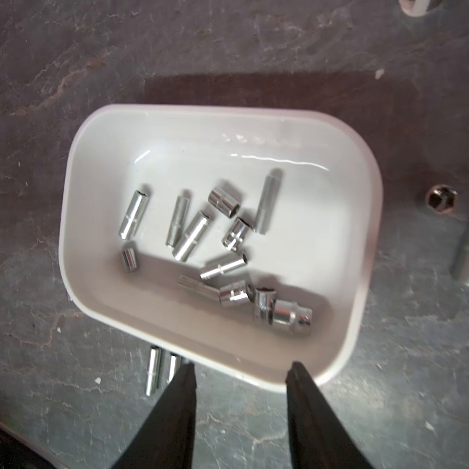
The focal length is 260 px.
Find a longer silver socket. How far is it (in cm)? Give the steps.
Position in the image: (136, 209)
Endpoints: (123, 239), (143, 193)
Size in pixels = sqrt((143 - 123)^2 + (239 - 193)^2) = 50 px
Physical size ≈ 5.1 cm
Distance = focal length * physical size / size in pixels = 260 * 5.1 / 50 = 26.5 cm
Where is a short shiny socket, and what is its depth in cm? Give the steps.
Position in the image: (222, 201)
Endpoints: (211, 191), (236, 212)
Size in pixels = sqrt((236 - 211)^2 + (212 - 191)^2) = 33 px
Physical size ≈ 3.0 cm
Distance = focal length * physical size / size in pixels = 260 * 3.0 / 33 = 23.6 cm
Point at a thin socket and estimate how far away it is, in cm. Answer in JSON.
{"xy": [183, 202], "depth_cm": 25.8}
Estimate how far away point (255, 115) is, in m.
0.168
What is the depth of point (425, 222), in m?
0.193
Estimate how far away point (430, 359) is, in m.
0.193
